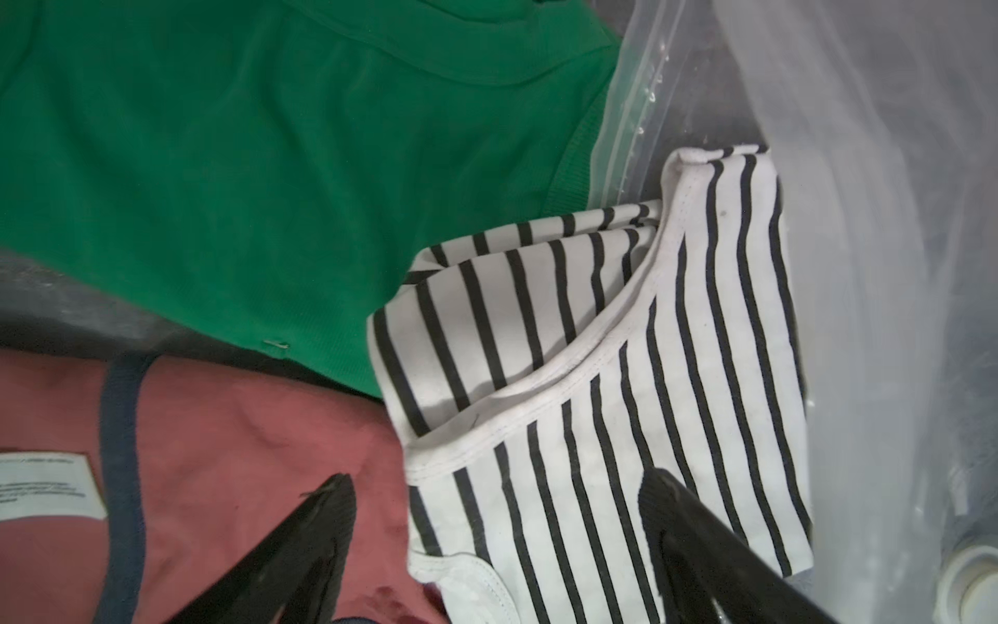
For the cloth located at <583, 352>, what's the left/right correction for the gripper?
Around 3.8 cm to the right.
how much left or right till im lined up with the green garment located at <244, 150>
I'd say 11.3 cm to the left.
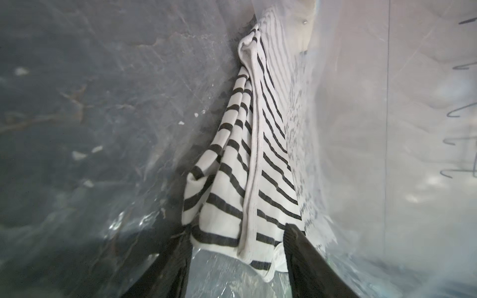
For the thin-striped garment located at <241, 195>, what's the left/right correction for the gripper?
Around 0.2 cm to the right.
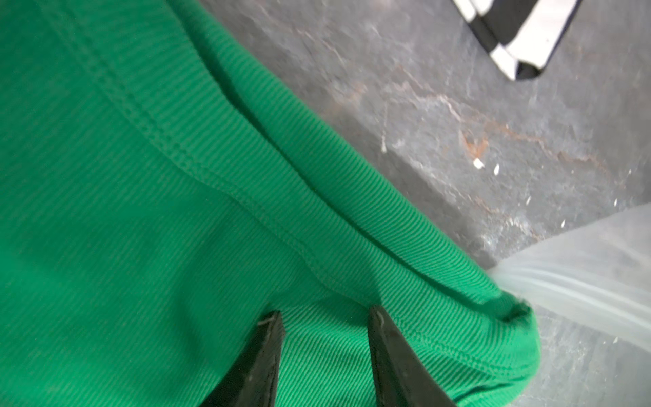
For the cloth located at <193, 209>, what's the left/right correction for the gripper?
Around 4.7 cm to the left.
